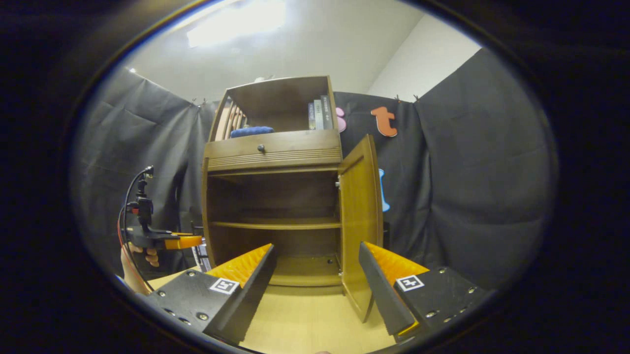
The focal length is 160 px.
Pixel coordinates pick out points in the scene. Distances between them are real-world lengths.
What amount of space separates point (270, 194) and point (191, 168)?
1.976 ft

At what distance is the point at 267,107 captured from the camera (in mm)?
933

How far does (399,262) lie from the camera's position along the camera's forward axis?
0.098 meters

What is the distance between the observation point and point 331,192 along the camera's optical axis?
92.8 centimetres

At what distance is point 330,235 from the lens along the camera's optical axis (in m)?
0.906

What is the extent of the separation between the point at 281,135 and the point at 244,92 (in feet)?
1.766

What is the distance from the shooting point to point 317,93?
83.0 cm

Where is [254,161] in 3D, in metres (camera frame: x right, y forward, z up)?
(-0.228, 0.554, 0.085)

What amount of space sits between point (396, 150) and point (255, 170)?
959mm

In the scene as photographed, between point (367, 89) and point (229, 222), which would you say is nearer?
point (229, 222)

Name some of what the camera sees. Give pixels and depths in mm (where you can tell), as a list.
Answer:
- blue cloth [251, 131]: 605 mm
- shelf [275, 224]: 596 mm
- wooden shoe cabinet [273, 157]: 557 mm
- light table [305, 319]

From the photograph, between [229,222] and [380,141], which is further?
[380,141]

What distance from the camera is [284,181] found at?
0.931 meters

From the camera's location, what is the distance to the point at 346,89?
8.186 feet

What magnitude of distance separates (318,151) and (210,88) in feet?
9.007

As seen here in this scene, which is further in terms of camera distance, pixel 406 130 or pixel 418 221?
pixel 406 130

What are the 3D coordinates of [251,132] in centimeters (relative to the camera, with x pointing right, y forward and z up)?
(-27.3, 60.4, 23.7)

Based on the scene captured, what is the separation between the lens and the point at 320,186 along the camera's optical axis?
932 millimetres
